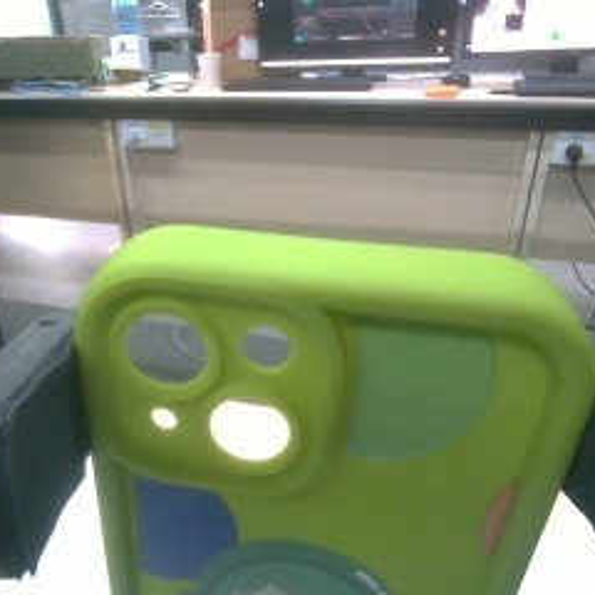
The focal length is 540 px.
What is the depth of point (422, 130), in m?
1.41
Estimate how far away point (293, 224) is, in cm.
163.3
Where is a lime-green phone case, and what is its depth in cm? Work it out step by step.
Pixel: (340, 387)
Endpoints: (85, 410), (588, 410)
Apparent size = 588 - 85 = 503 px
Physical size ~ 7.7 cm
Distance = focal length * physical size / apparent size = 540 * 7.7 / 503 = 8.3 cm
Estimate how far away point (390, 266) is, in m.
0.08
